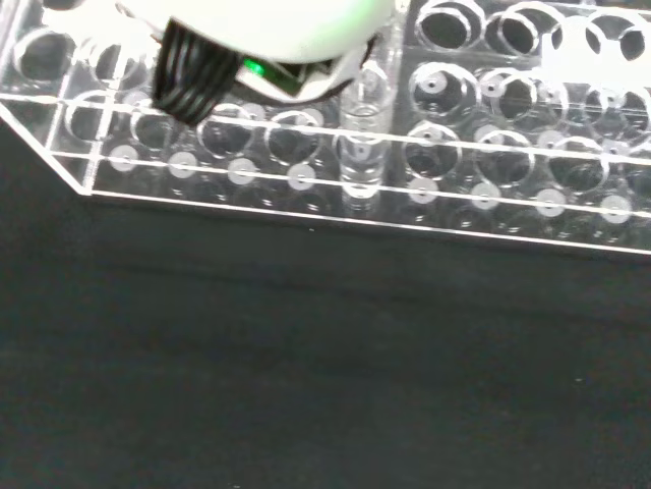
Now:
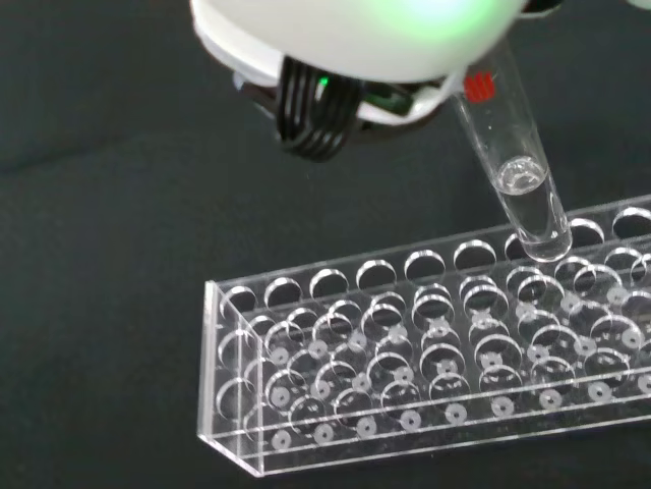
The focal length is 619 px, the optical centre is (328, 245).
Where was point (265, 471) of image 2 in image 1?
[95, 189]
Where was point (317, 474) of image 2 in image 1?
[163, 211]
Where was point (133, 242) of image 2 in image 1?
out of view
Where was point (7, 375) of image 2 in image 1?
out of view
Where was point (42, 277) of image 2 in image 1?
out of view
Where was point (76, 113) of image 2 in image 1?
out of view
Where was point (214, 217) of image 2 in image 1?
out of view
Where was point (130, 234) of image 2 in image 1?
out of view
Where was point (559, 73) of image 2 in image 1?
out of view
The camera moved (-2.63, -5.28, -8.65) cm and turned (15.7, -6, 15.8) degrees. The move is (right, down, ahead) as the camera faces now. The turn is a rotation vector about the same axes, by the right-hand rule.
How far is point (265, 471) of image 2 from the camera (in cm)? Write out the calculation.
In image 1: (95, 189)
Lens distortion: small
Corrected for the turn = (95, 189) rotated by (-15.7, 6, -15.8) degrees = (178, 414)
Disparity in x = 178 - 265 = -87 px
Pixels from centre = 178 - 328 = -150 px
Depth = (focal length × move right - pixels from centre × move ahead) / disparity = (619 × (-2.63) - (-150) × (-8.65)) / (-87) = (-1627.97 - 1297.5) / (-87) = -2925.47 / (-87) = 33.6 cm
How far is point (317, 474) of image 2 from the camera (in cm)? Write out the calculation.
In image 1: (163, 211)
Lens distortion: small
Corrected for the turn = (163, 211) rotated by (-15.7, 6, -15.8) degrees = (247, 418)
Disparity in x = 247 - 317 = -70 px
Pixels from centre = 247 - 328 = -81 px
Depth = (focal length × move right - pixels from centre × move ahead) / disparity = (619 × (-2.63) - (-81) × (-8.65)) / (-70) = (-1627.97 - 700.65) / (-70) = -2328.62 / (-70) = 33.3 cm
